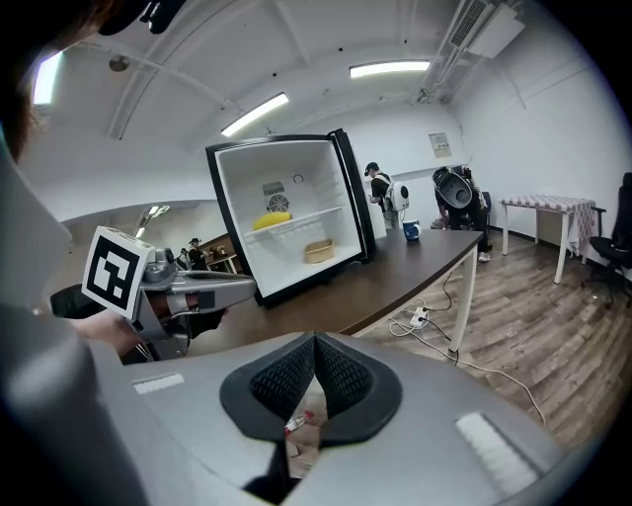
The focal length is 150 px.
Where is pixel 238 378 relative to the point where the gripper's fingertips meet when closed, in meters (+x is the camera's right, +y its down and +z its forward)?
(-0.028, 0.003, -0.056)

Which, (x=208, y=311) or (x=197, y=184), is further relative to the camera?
(x=197, y=184)

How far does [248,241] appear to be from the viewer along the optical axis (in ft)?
1.86

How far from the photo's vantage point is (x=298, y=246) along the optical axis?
667 millimetres

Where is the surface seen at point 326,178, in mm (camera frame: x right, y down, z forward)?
(41, -299, 555)

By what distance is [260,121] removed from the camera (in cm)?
223.1

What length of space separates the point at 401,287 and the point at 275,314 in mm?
342

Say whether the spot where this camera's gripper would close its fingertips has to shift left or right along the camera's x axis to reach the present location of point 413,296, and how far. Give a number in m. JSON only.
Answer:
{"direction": "right", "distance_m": 0.246}

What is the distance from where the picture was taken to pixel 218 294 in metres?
0.14

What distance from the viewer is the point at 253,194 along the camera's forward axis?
55.5cm

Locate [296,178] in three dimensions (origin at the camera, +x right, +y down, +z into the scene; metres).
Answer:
(-0.087, -0.342, 0.632)

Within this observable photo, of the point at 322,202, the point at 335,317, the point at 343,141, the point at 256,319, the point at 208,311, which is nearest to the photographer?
the point at 208,311

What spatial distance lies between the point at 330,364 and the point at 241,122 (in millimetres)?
2979

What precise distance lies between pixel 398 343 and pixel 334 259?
3.103 feet

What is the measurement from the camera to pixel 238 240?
0.36 meters

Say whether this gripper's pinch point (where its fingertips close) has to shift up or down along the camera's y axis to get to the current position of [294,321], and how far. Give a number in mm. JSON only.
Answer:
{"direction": "down", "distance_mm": 110}

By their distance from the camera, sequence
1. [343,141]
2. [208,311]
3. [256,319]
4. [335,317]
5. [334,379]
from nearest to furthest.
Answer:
[334,379]
[208,311]
[335,317]
[256,319]
[343,141]

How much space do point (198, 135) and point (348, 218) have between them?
3497 millimetres

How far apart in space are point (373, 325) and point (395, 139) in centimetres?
372.3

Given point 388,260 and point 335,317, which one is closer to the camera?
point 335,317

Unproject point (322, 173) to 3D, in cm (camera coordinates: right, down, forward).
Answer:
(2.6, -32.7, 56.4)

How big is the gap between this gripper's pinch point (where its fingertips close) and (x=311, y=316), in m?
0.25

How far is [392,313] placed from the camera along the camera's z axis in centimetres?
30.4

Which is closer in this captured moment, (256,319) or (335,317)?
(335,317)

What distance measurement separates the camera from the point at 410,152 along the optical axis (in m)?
2.50

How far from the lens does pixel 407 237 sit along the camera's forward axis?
0.65 metres

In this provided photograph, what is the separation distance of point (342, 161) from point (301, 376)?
0.58 m
